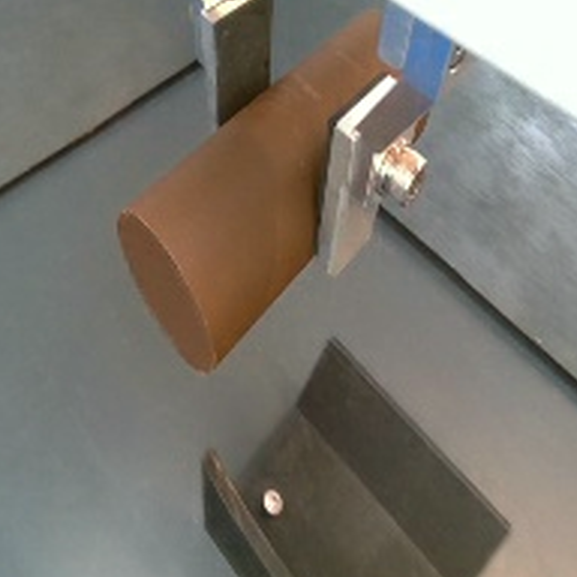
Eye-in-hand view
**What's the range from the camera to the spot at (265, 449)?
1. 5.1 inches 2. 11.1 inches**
2

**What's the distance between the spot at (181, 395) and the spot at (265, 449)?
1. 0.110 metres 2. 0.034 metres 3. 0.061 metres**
3

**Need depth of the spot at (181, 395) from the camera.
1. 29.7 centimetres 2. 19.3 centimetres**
1

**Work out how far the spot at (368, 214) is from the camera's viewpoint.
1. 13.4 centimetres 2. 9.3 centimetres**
1

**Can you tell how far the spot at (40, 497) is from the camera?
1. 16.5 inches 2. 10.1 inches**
2

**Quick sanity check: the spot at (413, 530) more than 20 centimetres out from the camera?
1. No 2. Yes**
2

